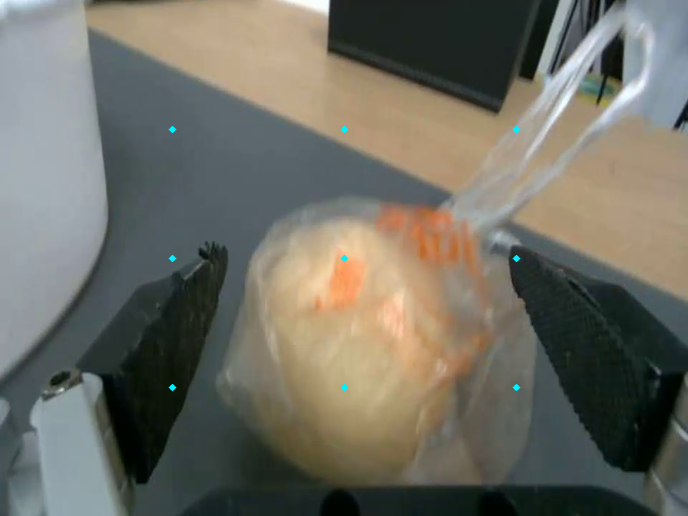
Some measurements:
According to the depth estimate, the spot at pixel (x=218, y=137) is 241 mm from the camera.
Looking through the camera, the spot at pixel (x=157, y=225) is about 184 mm away.
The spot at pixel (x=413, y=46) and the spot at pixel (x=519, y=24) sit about 99 mm from each other.
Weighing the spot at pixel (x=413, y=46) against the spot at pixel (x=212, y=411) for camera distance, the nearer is the spot at pixel (x=212, y=411).
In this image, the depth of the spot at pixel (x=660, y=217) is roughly 229 mm.
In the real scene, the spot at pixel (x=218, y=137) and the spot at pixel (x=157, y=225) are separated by 77 mm, point to point.
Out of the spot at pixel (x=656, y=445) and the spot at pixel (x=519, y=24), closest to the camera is the spot at pixel (x=656, y=445).
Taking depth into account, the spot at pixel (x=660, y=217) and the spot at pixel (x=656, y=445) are 215 mm apart.
